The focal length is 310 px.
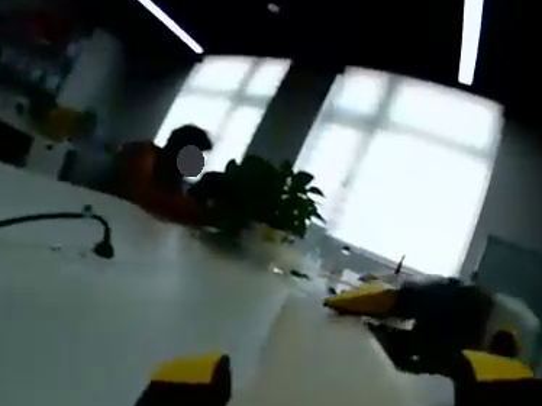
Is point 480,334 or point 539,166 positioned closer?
point 480,334

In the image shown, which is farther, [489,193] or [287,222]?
[489,193]

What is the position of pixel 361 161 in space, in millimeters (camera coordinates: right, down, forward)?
(798, -376, 2601)

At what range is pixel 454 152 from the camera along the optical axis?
2.206m

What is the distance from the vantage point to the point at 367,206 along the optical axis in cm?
247.8

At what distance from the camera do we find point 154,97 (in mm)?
4419

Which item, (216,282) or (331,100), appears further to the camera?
(331,100)

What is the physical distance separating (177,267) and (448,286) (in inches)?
20.06

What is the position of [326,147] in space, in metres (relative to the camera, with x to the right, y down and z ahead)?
(0.516, -0.532, 2.805)

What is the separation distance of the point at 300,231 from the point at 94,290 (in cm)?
84.9

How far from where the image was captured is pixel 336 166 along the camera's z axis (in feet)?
8.879

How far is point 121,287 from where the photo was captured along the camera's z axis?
373mm

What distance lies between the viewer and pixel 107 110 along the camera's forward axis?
4.232 m

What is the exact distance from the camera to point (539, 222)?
1.654 metres

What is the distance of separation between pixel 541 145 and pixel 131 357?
9.561ft

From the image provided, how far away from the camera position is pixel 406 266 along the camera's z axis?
7.229 feet

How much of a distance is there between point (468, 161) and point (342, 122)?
1237 mm
